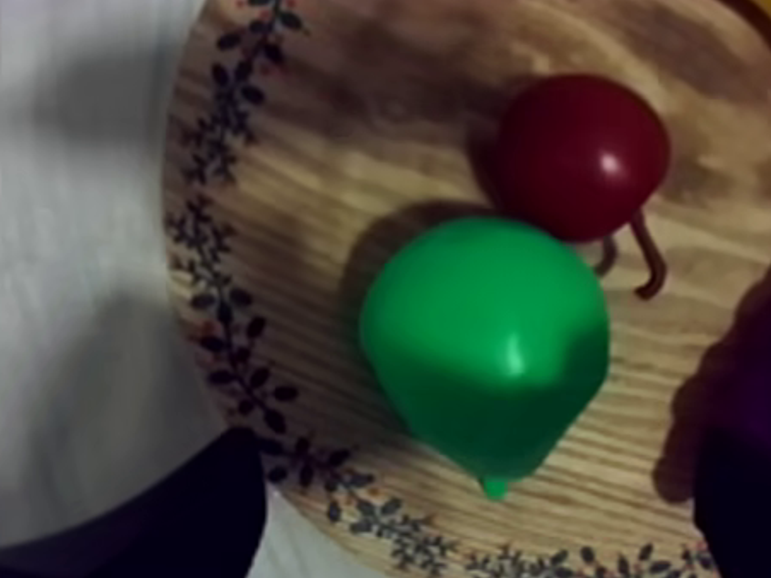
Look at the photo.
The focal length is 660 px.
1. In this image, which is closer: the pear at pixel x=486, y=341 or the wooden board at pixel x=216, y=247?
the pear
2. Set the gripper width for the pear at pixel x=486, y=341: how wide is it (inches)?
2.5 in
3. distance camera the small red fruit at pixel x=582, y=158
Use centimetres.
16.9 cm
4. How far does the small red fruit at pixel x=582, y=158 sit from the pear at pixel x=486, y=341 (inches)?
2.1 in
